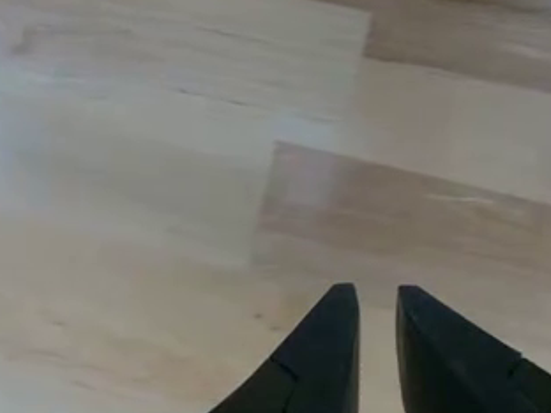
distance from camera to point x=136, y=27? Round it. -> About 0.18 meters
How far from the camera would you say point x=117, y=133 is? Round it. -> About 0.19 meters
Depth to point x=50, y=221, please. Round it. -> About 0.19 meters
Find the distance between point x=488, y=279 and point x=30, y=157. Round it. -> About 0.15 meters
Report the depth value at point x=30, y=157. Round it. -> About 0.19 meters
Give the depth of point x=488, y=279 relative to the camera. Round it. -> About 0.17 meters
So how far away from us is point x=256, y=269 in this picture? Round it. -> About 0.18 meters
